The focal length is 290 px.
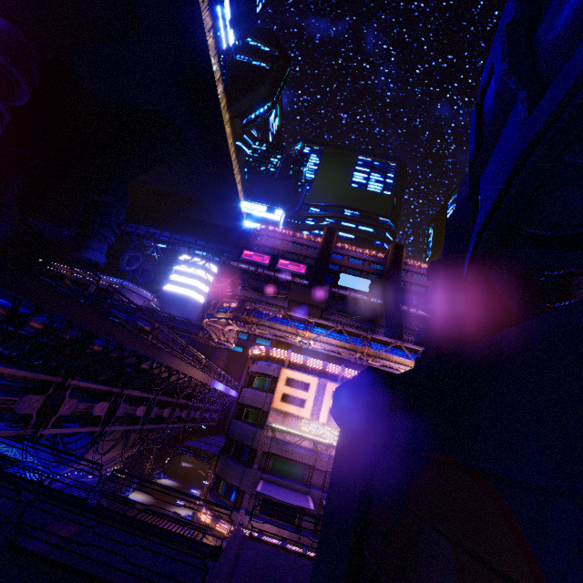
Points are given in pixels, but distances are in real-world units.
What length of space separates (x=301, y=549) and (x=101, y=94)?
276 feet

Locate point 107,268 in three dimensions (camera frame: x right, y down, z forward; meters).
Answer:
(-44.75, -5.66, 71.06)

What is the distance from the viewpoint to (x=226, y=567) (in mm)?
8133

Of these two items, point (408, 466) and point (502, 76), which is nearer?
point (502, 76)

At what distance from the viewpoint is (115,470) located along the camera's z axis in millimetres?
11070

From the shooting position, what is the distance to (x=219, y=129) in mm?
72750

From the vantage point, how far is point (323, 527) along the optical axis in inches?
259

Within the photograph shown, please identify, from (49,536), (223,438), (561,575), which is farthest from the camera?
(223,438)

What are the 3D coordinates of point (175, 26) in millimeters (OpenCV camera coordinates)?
(-19536, -44511, 49031)

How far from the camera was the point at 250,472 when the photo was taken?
23.6 meters

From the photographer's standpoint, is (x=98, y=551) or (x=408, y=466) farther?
(x=98, y=551)

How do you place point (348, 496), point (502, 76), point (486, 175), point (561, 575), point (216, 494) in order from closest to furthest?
1. point (561, 575)
2. point (502, 76)
3. point (486, 175)
4. point (348, 496)
5. point (216, 494)

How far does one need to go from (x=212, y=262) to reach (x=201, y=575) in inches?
2376

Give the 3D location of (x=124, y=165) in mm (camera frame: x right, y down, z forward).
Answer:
(-36413, -27484, 63500)

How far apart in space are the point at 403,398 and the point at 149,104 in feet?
251

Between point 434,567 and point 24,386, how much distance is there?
1715 centimetres

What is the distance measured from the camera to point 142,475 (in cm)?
5288

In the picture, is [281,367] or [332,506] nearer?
[332,506]

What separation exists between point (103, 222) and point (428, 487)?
213ft

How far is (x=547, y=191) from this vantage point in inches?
96.5

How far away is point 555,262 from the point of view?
2.41 meters

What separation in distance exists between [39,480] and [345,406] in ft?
43.4

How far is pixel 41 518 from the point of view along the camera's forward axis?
30.1ft
